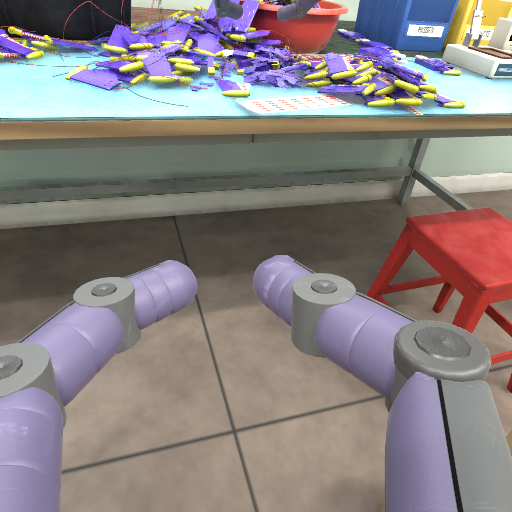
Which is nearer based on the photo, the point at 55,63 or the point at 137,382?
the point at 55,63

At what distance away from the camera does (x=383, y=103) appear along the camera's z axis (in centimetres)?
61.7

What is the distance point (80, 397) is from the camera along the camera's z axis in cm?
103.4

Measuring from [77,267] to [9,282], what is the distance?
8.17 inches

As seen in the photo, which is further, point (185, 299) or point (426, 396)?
point (185, 299)

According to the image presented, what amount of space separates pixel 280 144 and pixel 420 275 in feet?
2.508

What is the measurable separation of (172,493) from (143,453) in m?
0.114

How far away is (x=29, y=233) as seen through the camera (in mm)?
1562

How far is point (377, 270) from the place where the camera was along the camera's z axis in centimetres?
157.4

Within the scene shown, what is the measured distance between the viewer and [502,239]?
99.8cm

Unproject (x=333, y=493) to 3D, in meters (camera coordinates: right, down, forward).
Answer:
(0.169, 0.519, 0.904)

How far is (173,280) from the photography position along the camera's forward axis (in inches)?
4.89

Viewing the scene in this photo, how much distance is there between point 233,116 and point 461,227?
73.5cm

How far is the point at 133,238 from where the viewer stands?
159.7 cm

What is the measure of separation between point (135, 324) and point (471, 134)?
0.788m

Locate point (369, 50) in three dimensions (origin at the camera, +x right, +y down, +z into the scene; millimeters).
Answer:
(244, -441, 889)

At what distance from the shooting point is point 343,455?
38.41 inches

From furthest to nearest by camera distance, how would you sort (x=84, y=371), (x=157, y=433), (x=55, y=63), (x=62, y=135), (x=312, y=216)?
(x=312, y=216) > (x=157, y=433) > (x=55, y=63) > (x=62, y=135) > (x=84, y=371)

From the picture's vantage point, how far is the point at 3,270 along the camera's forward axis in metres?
1.384

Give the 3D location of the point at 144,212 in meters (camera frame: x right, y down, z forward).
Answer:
(-0.459, -0.179, 1.705)

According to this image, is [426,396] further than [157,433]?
No

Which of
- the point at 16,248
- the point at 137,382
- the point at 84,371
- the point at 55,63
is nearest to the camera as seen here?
the point at 84,371

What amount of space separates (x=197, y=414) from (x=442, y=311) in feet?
2.954
